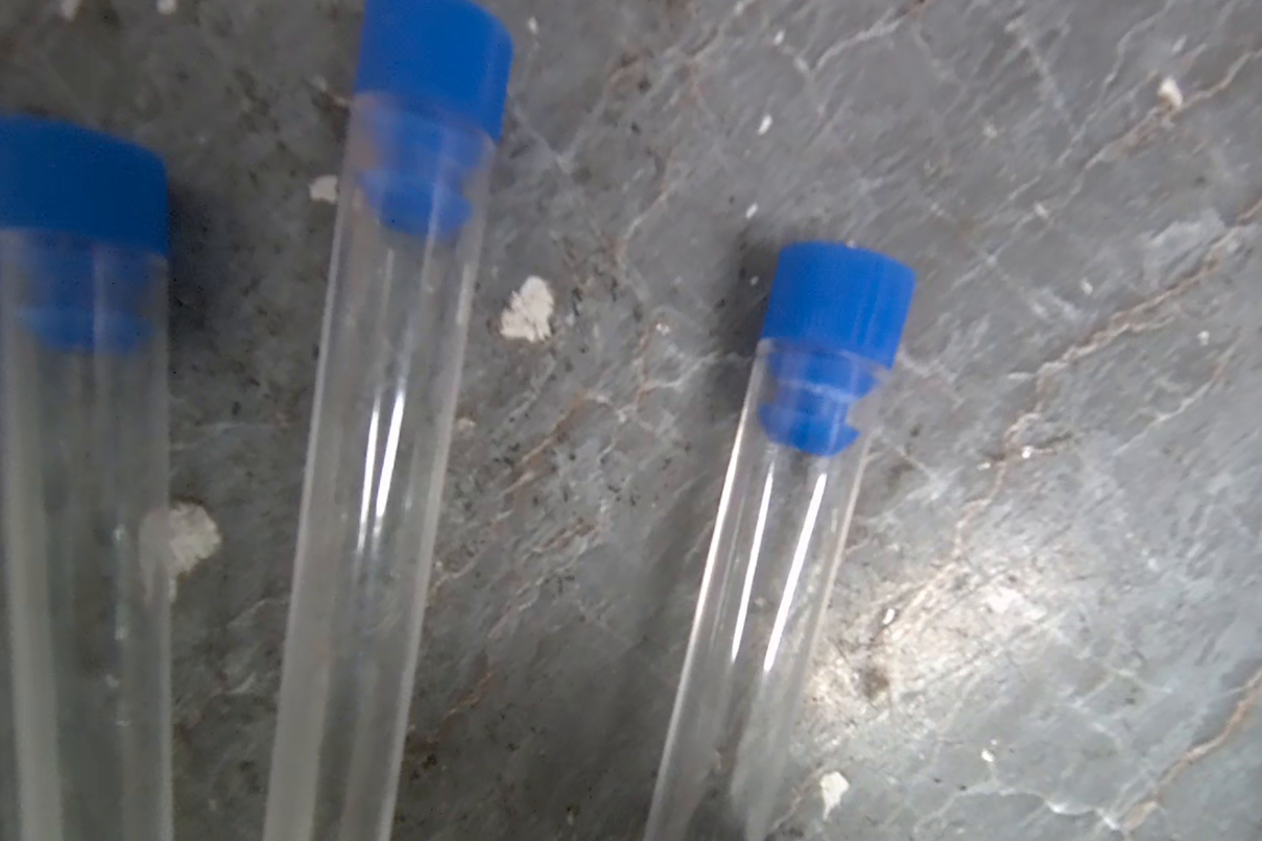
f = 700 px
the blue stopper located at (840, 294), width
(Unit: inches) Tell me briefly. 0.6 inches, roughly.
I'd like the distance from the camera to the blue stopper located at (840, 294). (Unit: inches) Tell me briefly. Looks like 3.1 inches.
